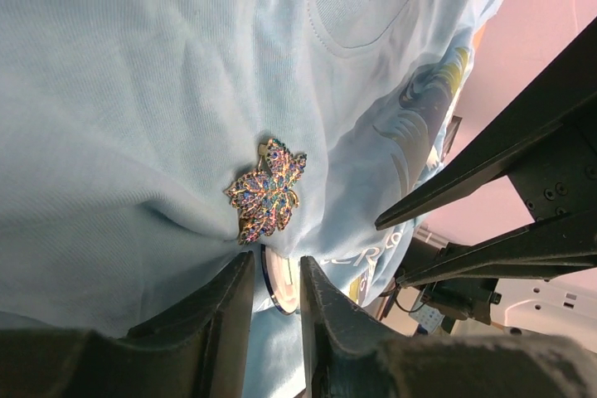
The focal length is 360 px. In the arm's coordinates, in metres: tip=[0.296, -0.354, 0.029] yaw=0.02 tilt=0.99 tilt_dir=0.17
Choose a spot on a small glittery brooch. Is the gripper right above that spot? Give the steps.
Small glittery brooch: pixel (264, 198)
Where the gripper would land: (266, 253)
Error right in the picture ~ 0.004 m
Error up in the picture ~ 0.026 m
Picture right, in the arm's axes = (cos(yaw), sin(yaw)) = (cos(0.02), sin(0.02)) = (1.000, 0.020)
Picture up, in the arm's axes = (-sin(yaw), cos(yaw)) = (-0.020, 1.000)
Move = error right * picture right + error up * picture up = 0.004 * (1.000, 0.020) + 0.026 * (-0.020, 1.000) = (0.003, 0.026) m
Target = tip + move = (0.296, -0.354) + (0.003, 0.026) = (0.299, -0.328) m
Distance to move = sqrt(0.003**2 + 0.026**2) = 0.026 m
Lined up (within 0.02 m)? 0.026 >= 0.02, so no
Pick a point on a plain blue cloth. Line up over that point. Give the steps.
Plain blue cloth: pixel (115, 99)
Where the gripper would land: (266, 253)
Error right in the picture ~ -0.038 m
Error up in the picture ~ 0.081 m
Picture right, in the arm's axes = (cos(yaw), sin(yaw)) = (cos(0.02), sin(0.02)) = (1.000, 0.020)
Picture up, in the arm's axes = (-sin(yaw), cos(yaw)) = (-0.020, 1.000)
Move = error right * picture right + error up * picture up = -0.038 * (1.000, 0.020) + 0.081 * (-0.020, 1.000) = (-0.040, 0.080) m
Target = tip + move = (0.296, -0.354) + (-0.040, 0.080) = (0.256, -0.274) m
Distance to move = sqrt((-0.040)**2 + 0.080**2) = 0.089 m
Lined up before moving (within 0.02 m)? 0.089 >= 0.02, so no
